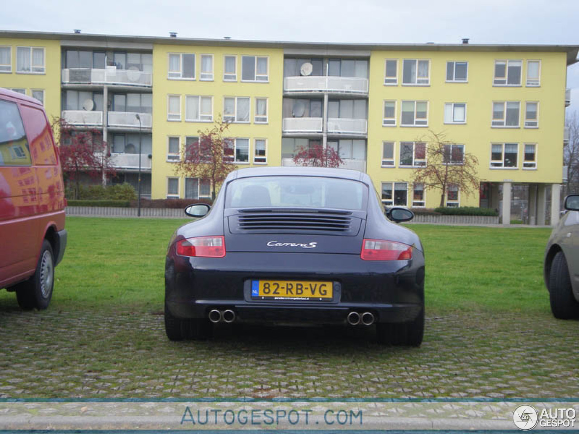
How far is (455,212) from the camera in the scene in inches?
1732

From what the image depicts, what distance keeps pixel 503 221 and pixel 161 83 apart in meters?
26.1

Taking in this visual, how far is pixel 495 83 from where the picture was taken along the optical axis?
49219 millimetres

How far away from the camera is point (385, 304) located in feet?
16.7

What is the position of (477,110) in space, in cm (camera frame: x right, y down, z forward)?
(1320, -745, 4934)

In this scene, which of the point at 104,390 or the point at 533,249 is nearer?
the point at 104,390

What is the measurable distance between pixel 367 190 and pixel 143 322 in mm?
2560

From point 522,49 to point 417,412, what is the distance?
49186 mm

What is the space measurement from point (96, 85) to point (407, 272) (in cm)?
4715

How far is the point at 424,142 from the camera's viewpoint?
1938 inches

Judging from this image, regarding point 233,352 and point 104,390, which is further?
point 233,352

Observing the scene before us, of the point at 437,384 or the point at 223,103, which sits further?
the point at 223,103

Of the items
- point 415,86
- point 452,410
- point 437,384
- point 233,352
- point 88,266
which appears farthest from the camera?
point 415,86

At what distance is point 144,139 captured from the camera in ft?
169

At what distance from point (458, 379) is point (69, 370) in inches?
104

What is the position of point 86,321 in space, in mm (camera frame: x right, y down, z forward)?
(-1965, 1012, 6793)

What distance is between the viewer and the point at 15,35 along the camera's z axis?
48969 mm

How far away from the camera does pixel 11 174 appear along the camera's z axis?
637cm

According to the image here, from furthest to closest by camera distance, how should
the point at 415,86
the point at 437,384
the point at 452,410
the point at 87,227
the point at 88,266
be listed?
the point at 415,86, the point at 87,227, the point at 88,266, the point at 437,384, the point at 452,410

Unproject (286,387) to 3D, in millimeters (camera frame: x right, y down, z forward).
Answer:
(-21, 1067, 4402)

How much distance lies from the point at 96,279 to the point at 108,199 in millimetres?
35668

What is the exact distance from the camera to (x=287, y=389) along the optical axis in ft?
14.2

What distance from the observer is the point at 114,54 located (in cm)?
5078
